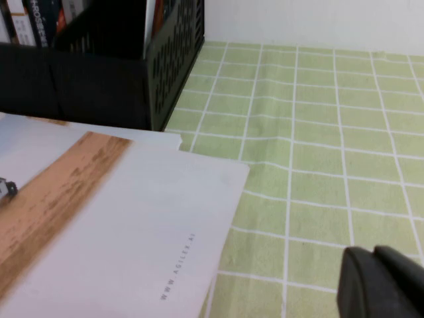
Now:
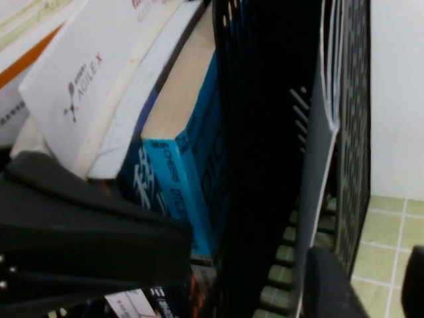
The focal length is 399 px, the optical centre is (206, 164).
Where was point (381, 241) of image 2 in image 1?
[210, 59]
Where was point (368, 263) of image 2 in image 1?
[201, 69]
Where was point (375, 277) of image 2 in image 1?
[205, 74]
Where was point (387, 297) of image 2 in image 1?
[213, 82]
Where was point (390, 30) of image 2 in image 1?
out of view
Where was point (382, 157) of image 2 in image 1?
[212, 1]
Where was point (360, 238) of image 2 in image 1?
[196, 58]
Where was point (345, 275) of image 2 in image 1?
on the gripper
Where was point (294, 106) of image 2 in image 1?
out of view
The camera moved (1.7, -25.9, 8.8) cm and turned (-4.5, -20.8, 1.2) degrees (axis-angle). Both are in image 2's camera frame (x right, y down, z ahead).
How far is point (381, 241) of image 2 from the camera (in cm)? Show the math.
In image 1: (210, 59)
Lens distortion: small
Corrected for the turn = (210, 59) rotated by (4.5, 20.8, -1.2) degrees = (361, 14)
Shift in y = 14 - 241 = -227 px
Pixels from centre = 14 - 164 = -150 px
Depth = (focal length * move down - pixels from centre * move ahead) / shift = (399 * (-25.9) - (-150) * 8.8) / (-227) = (-10334.1 - (-1320)) / (-227) = -9014.1 / (-227) = 39.7 cm
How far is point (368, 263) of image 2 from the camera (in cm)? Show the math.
In image 1: (201, 69)
Lens distortion: small
Corrected for the turn = (201, 69) rotated by (4.5, 20.8, -1.2) degrees = (351, 26)
Shift in y = 26 - 263 = -237 px
Pixels from centre = 26 - 164 = -138 px
Depth = (focal length * move down - pixels from centre * move ahead) / shift = (399 * (-25.9) - (-138) * 8.8) / (-237) = (-10334.1 - (-1214.4)) / (-237) = -9119.7 / (-237) = 38.5 cm
